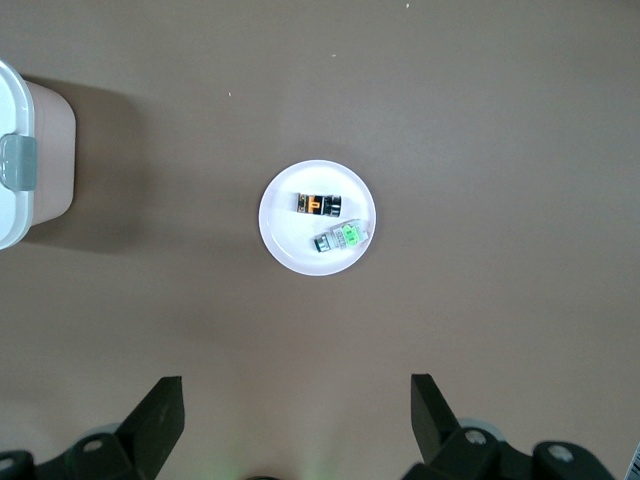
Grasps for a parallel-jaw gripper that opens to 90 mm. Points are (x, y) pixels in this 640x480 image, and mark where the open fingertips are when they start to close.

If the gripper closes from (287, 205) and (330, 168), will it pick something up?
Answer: No

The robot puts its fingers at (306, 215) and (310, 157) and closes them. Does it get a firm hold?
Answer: Yes

